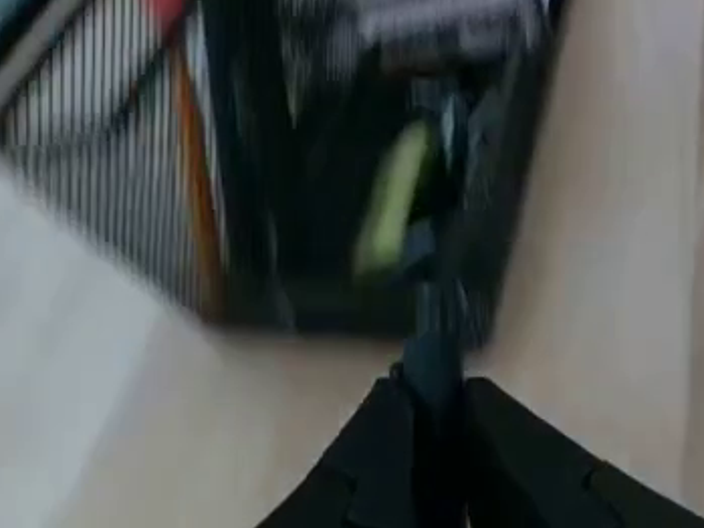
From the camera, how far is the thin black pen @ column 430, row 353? Approximately 0.101 metres.
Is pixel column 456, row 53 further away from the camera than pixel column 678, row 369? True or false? True.
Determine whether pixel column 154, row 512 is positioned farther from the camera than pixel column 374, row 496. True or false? True.
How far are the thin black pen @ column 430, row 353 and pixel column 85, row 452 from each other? Around 0.178 metres, point to point.
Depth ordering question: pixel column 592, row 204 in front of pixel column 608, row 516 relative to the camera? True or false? False.
